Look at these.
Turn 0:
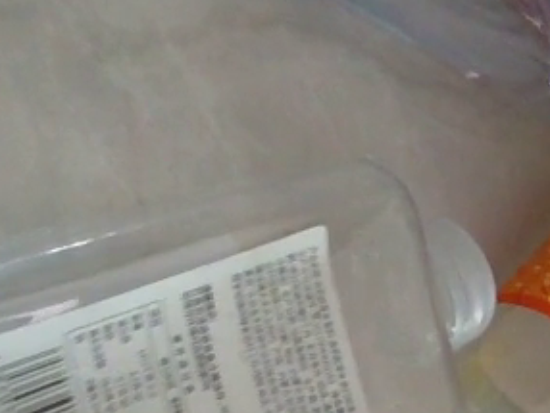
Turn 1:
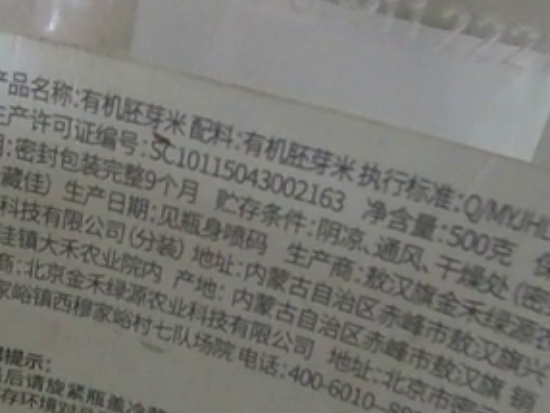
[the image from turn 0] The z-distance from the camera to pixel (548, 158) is 0.30 m.
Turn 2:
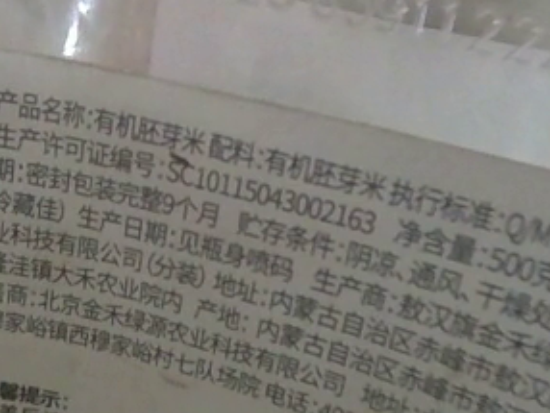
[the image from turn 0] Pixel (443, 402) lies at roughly 0.20 m from the camera.
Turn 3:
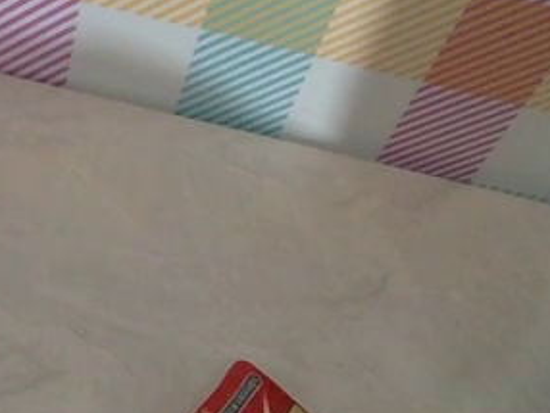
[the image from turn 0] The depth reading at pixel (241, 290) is 0.17 m.
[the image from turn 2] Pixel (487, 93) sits 0.11 m from the camera.
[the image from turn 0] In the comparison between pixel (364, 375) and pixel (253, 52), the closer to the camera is pixel (364, 375).
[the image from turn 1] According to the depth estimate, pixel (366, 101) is 0.11 m from the camera.
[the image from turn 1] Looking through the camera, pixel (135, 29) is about 0.11 m away.
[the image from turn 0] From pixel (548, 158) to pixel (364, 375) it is 0.16 m.
